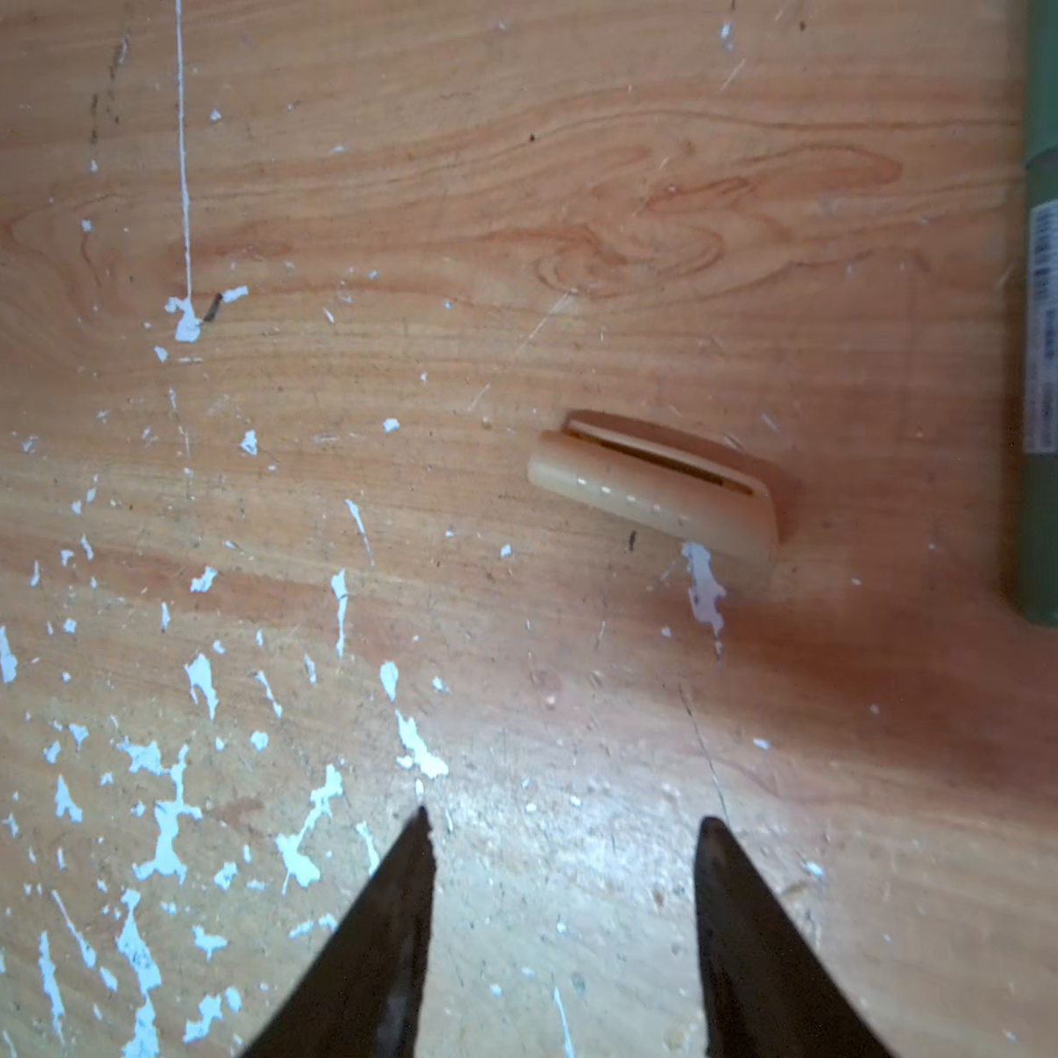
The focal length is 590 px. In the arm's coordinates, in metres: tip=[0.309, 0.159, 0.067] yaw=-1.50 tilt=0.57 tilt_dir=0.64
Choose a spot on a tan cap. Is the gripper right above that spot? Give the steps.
Tan cap: at (654, 489)
Spot straight below the gripper: (641, 742)
Error right in the picture ~ 0.005 m
Error up in the picture ~ 0.057 m
Picture right, in the arm's axes = (cos(yaw), sin(yaw)) = (cos(-1.50), sin(-1.50)) = (0.071, -0.997)
Picture up, in the arm's axes = (-sin(yaw), cos(yaw)) = (0.997, 0.071)
Move = error right * picture right + error up * picture up = 0.005 * (0.071, -0.997) + 0.057 * (0.997, 0.071) = (0.057, -0.001) m
Goal = tip + move = (0.309, 0.159) + (0.057, -0.001) = (0.366, 0.158) m
Distance to move = sqrt(0.057**2 + (-0.001)**2) = 0.057 m
Lined up (within 0.02 m)? 0.057 >= 0.02, so no
